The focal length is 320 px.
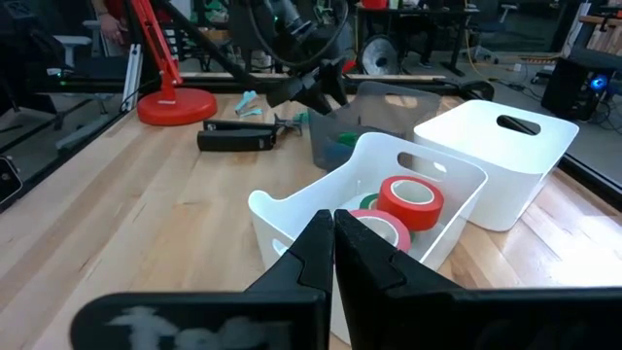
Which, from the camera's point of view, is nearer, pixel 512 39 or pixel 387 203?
pixel 387 203

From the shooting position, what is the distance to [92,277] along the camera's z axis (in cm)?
28.1

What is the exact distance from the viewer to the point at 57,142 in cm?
222.9

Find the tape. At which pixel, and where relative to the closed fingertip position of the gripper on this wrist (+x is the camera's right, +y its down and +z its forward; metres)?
(409,201), offset (0.080, 0.004, 0.176)

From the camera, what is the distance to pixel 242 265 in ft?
0.975

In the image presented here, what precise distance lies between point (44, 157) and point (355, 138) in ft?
7.979

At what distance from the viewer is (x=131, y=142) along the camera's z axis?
1.669 feet

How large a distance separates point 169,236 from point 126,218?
0.064 metres

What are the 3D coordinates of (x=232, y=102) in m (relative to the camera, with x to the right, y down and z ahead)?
(-0.165, -0.158, 0.677)

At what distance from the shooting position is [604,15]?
9.438 ft

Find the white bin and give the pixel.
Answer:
(293, 229)

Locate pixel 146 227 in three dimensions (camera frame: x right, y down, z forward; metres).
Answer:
(-0.176, 0.055, 0.339)

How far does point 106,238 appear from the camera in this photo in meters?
0.323

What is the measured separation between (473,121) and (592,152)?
2463mm

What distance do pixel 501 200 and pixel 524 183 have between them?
1.12 inches

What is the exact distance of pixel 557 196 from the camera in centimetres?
40.7

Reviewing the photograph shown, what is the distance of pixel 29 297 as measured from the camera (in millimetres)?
261

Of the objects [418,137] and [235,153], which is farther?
[235,153]

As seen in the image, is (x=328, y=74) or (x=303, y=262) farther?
(x=328, y=74)
